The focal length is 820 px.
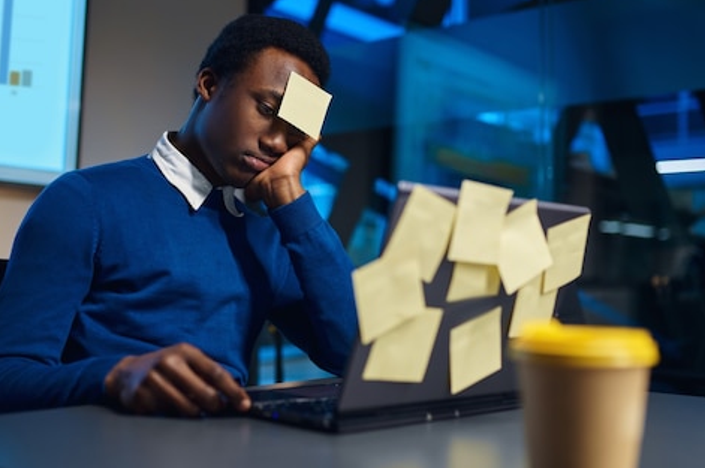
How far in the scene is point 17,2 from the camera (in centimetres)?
245

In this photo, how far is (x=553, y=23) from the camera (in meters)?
2.51

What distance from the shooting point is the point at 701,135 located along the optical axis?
220 cm

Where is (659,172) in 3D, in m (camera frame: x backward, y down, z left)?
(-2.27, -0.17, -0.84)

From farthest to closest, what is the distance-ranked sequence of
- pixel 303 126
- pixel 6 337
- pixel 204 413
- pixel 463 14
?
pixel 463 14
pixel 303 126
pixel 6 337
pixel 204 413

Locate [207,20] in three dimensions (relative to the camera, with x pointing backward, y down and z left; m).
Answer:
(-3.18, -0.84, 0.57)

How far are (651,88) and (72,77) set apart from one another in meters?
1.76

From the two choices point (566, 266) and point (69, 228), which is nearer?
point (566, 266)

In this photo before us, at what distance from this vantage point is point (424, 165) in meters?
2.84

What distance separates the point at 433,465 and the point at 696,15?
1965 millimetres

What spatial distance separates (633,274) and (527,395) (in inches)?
73.8

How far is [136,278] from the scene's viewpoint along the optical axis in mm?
1199

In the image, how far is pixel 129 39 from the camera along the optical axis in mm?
2918

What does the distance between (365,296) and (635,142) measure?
6.01 feet

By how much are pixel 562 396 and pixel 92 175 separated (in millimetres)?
957

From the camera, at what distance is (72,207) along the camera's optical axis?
1163 mm

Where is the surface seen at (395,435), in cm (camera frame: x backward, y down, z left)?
(-77, 19, -4)

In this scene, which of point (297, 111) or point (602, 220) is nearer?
point (297, 111)

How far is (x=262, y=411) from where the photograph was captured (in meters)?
0.81

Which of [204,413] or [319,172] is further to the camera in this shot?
[319,172]

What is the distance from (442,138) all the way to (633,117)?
0.67 meters

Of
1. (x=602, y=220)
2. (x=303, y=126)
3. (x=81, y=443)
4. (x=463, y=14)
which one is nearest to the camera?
(x=81, y=443)

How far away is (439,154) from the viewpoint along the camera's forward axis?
2.79 metres
